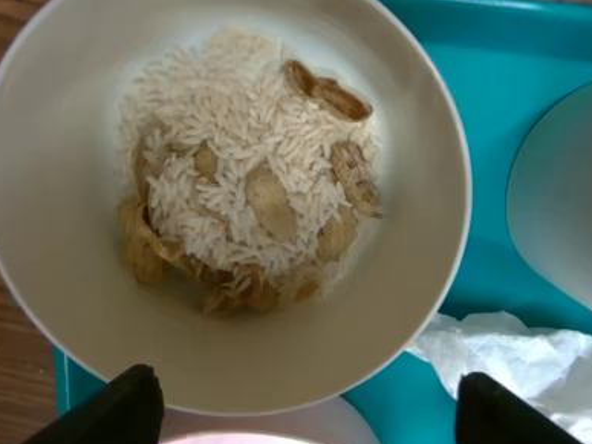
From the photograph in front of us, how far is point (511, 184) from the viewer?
6.28 inches

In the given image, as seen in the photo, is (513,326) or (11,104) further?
(513,326)

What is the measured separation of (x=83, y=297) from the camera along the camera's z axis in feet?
0.474

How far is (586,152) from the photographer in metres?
0.127

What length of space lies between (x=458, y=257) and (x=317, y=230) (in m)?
0.049

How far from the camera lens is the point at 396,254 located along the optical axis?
148 mm

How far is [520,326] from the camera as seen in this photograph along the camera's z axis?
0.172m

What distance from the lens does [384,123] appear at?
0.486 ft

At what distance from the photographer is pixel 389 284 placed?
148 mm

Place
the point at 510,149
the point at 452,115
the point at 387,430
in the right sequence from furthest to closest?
1. the point at 387,430
2. the point at 510,149
3. the point at 452,115

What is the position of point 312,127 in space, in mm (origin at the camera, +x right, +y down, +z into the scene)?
(5, -29, 151)

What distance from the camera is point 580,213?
0.125 m

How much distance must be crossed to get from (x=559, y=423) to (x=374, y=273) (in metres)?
0.070

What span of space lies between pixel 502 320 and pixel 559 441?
0.110 meters

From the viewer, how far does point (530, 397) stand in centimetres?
15.0

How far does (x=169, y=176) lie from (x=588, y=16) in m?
0.128

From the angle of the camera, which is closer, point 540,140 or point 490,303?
point 540,140

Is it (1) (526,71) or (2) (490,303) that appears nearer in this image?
(1) (526,71)

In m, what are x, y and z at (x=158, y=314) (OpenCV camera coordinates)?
(-0.043, 0.029, 0.159)

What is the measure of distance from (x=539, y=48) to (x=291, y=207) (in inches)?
3.56

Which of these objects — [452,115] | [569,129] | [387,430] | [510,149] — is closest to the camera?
[452,115]

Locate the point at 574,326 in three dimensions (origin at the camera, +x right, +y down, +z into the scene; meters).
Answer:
(0.103, 0.039, 0.180)

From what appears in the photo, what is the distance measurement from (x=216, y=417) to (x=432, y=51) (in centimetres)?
12.6
